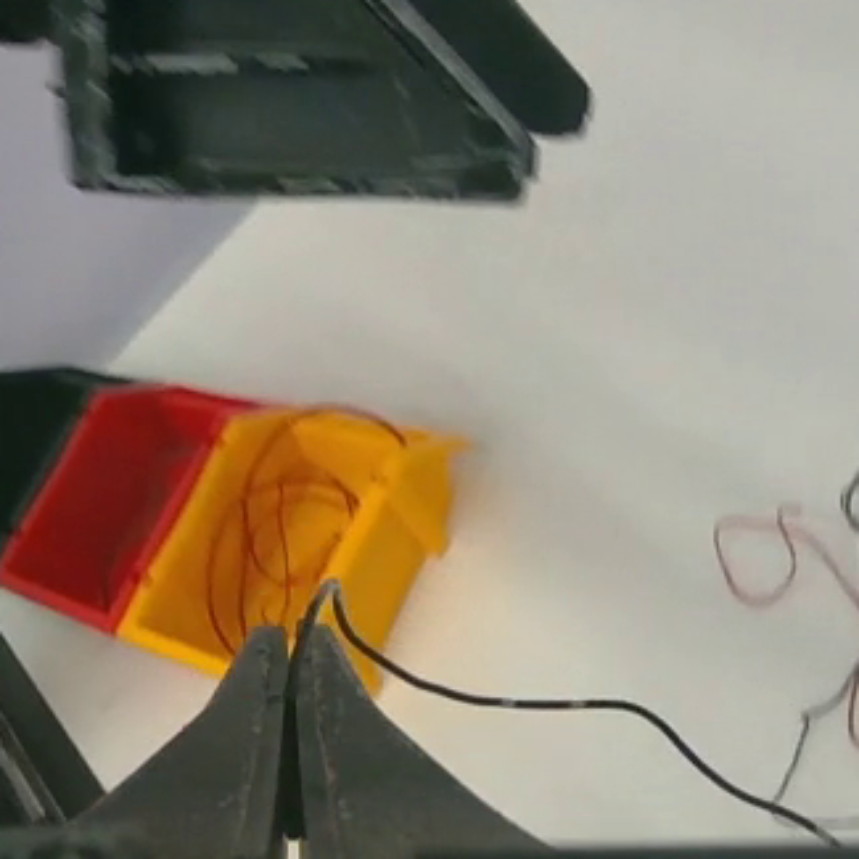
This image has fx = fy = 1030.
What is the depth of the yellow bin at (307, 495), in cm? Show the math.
True span ≈ 12.8 cm
Edges: (196, 489), (402, 598)
Apparent span = sqrt((402 - 196)^2 + (598 - 489)^2) = 233 px
Distance from the camera = focal length * true span / apparent span = 1030 * 12.8 / 233 = 56.6 cm
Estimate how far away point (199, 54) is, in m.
0.194
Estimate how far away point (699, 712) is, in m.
0.462
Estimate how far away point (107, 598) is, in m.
0.620
